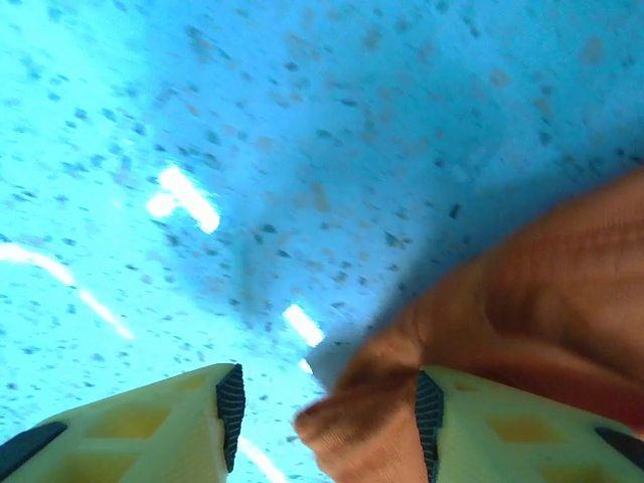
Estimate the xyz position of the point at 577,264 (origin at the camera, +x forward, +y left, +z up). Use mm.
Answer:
(84, -55, -5)

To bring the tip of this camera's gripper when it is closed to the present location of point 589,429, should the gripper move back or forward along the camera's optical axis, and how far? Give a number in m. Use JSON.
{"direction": "back", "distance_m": 0.032}

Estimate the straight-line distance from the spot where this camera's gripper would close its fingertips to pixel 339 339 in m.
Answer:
0.015

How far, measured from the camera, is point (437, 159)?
85 millimetres

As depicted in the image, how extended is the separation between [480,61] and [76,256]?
0.353 ft

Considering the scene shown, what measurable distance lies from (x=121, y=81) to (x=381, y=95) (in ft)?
0.186

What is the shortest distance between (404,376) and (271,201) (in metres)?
0.055

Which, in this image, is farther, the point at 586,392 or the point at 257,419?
the point at 257,419

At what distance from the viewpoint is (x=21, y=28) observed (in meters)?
0.083

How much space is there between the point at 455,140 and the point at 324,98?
1.15 inches

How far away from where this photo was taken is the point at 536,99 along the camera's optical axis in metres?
0.079

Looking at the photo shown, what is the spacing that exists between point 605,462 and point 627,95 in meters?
0.068

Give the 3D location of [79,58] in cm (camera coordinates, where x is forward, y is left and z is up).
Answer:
(8.4, 5.2, 4.0)

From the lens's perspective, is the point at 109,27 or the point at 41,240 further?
the point at 41,240

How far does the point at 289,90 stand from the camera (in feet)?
0.272

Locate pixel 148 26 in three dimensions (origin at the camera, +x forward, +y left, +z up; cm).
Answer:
(8.0, 3.6, 4.4)

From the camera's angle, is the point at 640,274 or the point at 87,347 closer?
the point at 640,274

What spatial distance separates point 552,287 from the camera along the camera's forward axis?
3.40 inches

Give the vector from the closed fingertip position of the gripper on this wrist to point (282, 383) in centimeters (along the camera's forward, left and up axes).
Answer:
(2.1, 1.3, -0.7)

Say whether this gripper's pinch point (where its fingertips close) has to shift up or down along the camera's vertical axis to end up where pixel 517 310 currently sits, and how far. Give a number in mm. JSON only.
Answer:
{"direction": "up", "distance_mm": 18}

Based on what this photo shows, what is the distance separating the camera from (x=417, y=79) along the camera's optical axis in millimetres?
79

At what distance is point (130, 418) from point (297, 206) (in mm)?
54

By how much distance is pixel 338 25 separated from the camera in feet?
0.253

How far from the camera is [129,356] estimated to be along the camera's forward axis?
115 mm

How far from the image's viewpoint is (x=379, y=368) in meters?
0.101
